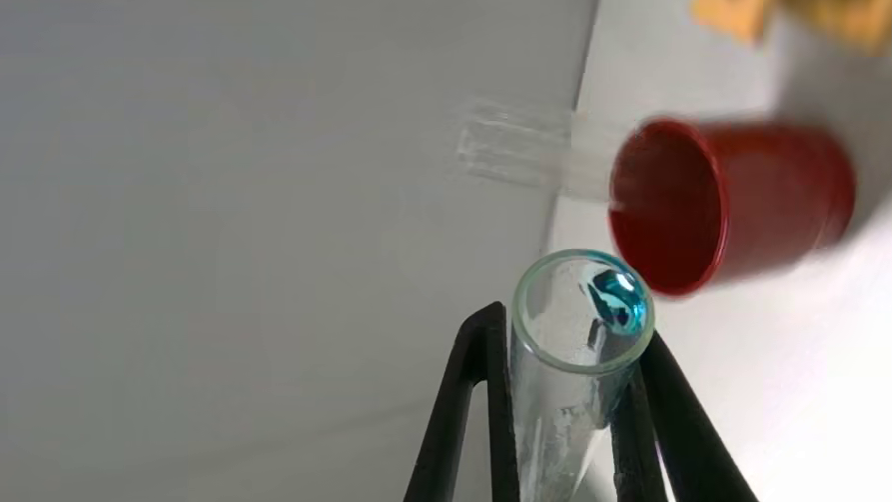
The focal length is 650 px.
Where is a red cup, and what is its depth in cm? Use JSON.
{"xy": [731, 191], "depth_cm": 26.1}
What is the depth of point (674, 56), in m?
0.387
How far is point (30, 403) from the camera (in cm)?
45.6
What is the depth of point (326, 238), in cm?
47.6
